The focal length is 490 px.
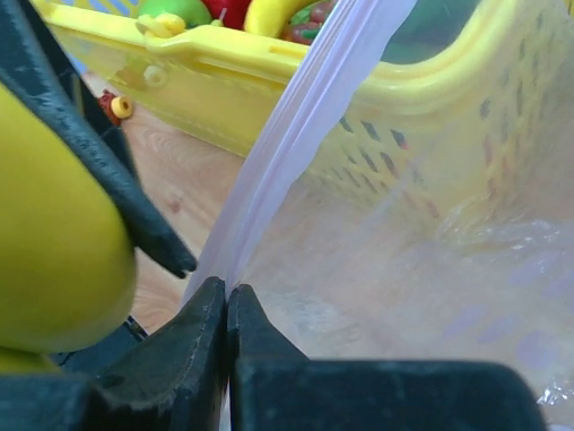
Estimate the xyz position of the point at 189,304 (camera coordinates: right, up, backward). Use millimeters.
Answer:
(-25, -23, -120)

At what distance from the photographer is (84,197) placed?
0.257 ft

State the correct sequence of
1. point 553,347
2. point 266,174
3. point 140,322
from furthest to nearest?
point 140,322 > point 553,347 > point 266,174

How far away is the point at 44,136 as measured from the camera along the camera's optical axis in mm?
71

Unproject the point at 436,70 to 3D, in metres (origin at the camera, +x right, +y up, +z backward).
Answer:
(0.046, 0.044, -0.154)

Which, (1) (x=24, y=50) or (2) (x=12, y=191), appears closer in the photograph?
(2) (x=12, y=191)

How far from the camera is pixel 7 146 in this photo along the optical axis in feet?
0.204

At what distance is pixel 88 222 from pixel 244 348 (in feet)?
0.120

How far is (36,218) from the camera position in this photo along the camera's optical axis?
67 millimetres

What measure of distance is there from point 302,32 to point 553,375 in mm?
299

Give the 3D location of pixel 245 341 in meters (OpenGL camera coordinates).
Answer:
(-0.008, -0.025, -0.095)

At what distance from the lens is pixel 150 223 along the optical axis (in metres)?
0.089

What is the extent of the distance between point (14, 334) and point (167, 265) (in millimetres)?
29

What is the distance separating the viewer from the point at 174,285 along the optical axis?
46.9 centimetres

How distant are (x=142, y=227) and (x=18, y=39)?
4.7 cm

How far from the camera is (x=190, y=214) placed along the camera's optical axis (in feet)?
1.641

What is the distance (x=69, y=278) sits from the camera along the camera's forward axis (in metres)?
0.076

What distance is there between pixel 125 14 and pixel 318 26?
227 millimetres

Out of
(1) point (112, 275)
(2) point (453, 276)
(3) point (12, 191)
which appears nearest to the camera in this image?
(3) point (12, 191)

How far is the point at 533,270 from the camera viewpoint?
338 millimetres

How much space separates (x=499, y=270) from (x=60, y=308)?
1.066 ft

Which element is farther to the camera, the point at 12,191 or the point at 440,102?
the point at 440,102

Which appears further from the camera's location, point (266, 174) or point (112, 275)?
point (266, 174)
